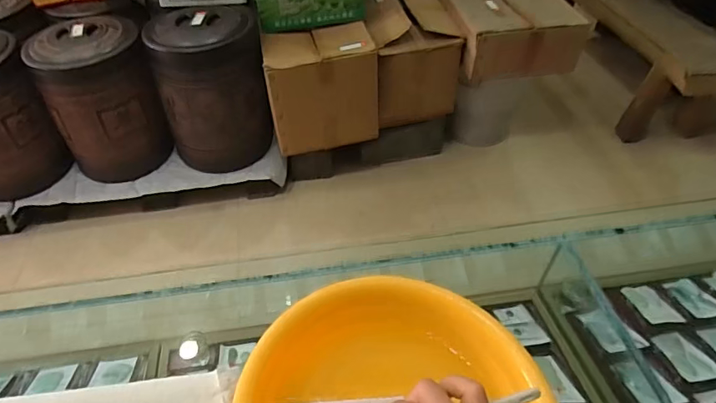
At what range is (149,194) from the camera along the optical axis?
70.28 inches

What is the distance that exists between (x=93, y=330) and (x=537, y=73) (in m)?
1.652

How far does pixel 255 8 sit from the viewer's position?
163.1 cm

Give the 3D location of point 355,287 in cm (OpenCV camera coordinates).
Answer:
(-0.3, 9.4, 52.8)

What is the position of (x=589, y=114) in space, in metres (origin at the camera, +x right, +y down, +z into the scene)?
(1.033, -0.393, 2.220)

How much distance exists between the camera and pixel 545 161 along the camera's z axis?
7.048 ft

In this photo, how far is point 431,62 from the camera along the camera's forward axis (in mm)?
1651

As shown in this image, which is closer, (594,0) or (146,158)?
(146,158)

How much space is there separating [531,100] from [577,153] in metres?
0.310

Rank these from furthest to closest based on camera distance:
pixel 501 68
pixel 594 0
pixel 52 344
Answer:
pixel 594 0 > pixel 501 68 > pixel 52 344

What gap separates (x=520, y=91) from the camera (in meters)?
2.098

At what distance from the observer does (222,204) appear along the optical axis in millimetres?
1841

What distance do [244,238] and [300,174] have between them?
34.9 centimetres

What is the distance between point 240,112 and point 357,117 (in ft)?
1.427

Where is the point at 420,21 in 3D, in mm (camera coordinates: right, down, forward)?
(222, -652, 1716)

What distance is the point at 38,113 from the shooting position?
1635mm

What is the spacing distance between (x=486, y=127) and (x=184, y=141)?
50.19 inches

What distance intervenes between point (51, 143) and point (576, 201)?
2.093 metres

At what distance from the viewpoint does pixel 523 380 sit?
1.572 ft

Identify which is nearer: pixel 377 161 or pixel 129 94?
pixel 129 94

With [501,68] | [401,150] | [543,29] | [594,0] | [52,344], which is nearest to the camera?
[52,344]

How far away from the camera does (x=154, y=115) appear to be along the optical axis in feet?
5.616

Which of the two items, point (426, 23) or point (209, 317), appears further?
point (426, 23)
